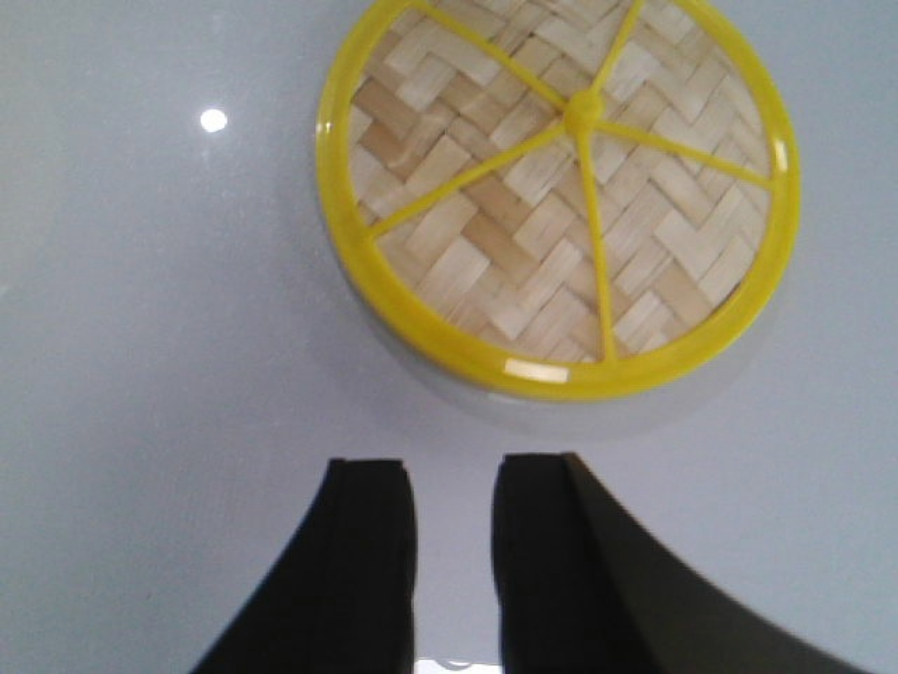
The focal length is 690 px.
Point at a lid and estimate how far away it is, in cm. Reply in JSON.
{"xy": [559, 191], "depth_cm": 28.4}
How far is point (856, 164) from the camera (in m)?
0.348
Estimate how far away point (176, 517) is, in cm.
27.0
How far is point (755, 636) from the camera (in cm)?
7.0
